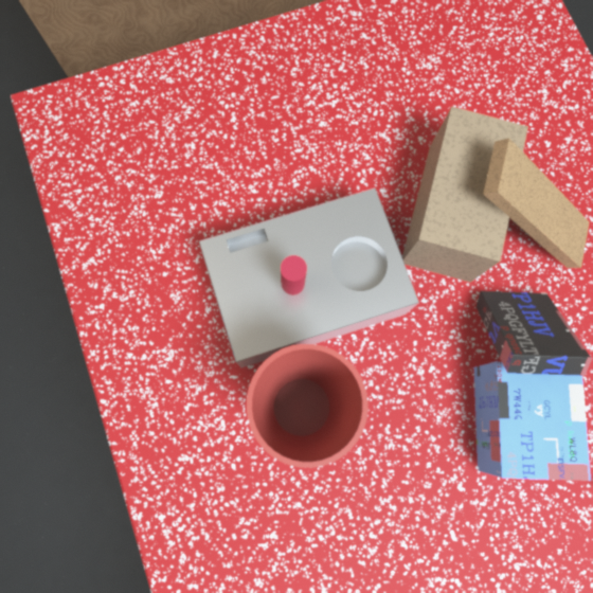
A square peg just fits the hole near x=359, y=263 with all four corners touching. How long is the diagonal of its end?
4.1 cm
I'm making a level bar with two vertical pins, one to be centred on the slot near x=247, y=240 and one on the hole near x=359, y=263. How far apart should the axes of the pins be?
8.4 cm
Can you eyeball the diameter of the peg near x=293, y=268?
1.7 cm
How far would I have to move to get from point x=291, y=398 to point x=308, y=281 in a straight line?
9.4 cm
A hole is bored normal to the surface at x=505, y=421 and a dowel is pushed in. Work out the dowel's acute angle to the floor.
88°
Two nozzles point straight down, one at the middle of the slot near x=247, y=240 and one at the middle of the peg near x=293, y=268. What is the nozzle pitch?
4.7 cm
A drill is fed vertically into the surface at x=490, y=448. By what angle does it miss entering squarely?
90°
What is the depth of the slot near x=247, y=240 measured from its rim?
1.3 cm
